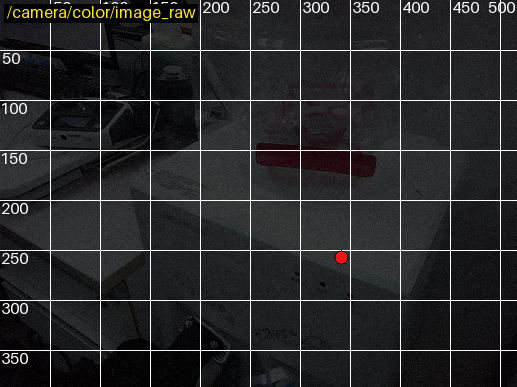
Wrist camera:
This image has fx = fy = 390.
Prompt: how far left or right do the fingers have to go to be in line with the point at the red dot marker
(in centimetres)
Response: 5.7 right

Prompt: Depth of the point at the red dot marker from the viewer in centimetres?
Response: 31.8

